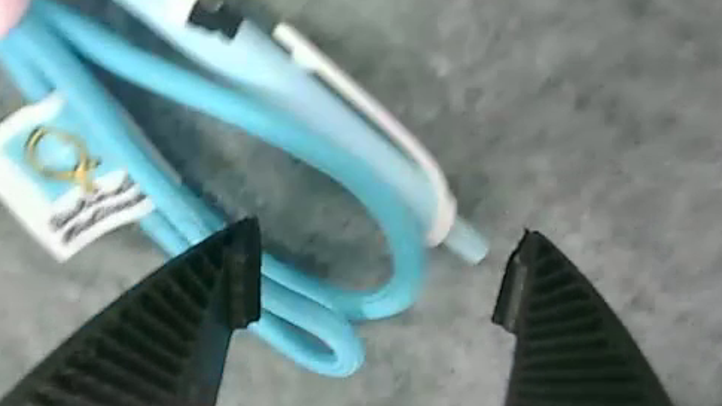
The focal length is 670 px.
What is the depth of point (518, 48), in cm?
12.4
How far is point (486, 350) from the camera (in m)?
0.148
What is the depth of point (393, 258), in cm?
13.2
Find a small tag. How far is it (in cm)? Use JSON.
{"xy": [64, 191], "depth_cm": 12.6}
